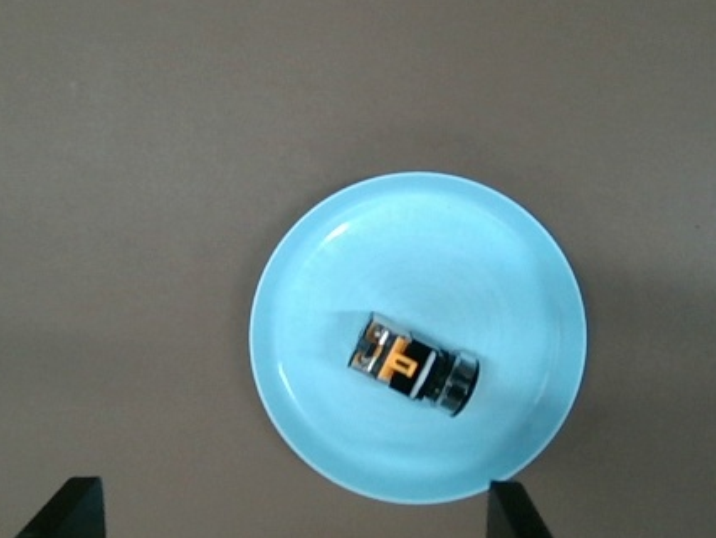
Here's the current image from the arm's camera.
Work out how far point column 236, row 384 is from the camera's viewpoint. A rough figure will do. Answer in a sentence. It's about 0.39 metres away.
From where this photo was taken, how far away is point column 479, row 202? A rough figure will do. Tell me briefly. Maybe 0.36 metres.
Tell me if point column 308, row 168 is beyond 0.9 metres from the camera. no
How much distance separates the camera from point column 241, row 300? A rough figure will do. Answer in a sentence. That's 0.38 metres.
Depth reading at point column 249, row 337? A rough figure will do. Tell me briefly. 0.38 metres.
please estimate depth for point column 7, row 306
A rough figure will do. Tell me briefly. Somewhere near 0.39 metres.
Give me the depth of point column 412, row 7. A rough figure will do. Tell me briefly. Maybe 0.37 metres.
